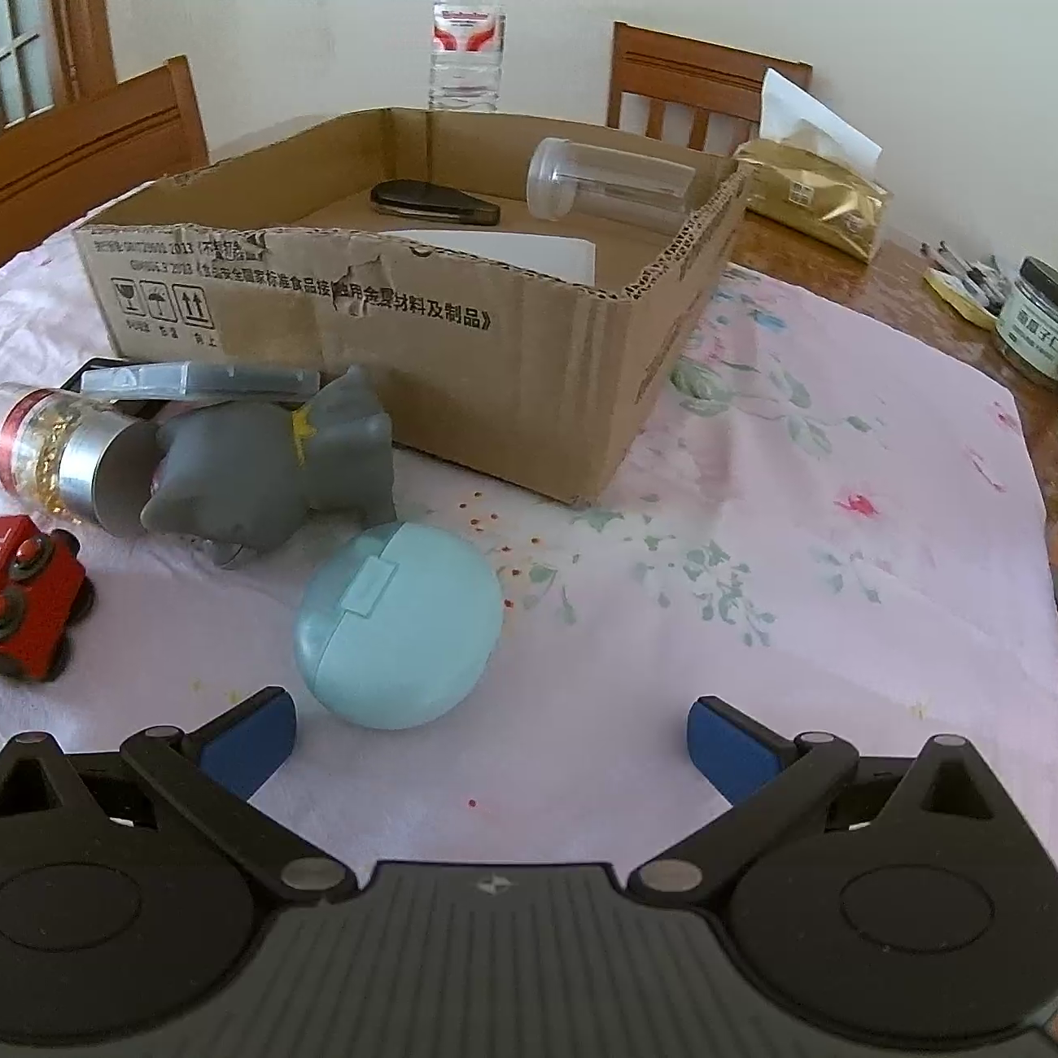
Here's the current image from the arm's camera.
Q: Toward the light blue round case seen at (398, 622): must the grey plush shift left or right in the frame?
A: right
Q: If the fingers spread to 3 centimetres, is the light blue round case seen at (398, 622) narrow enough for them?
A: no
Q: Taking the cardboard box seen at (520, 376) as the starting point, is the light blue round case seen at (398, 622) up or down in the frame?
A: down
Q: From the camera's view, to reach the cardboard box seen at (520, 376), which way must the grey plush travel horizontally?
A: right
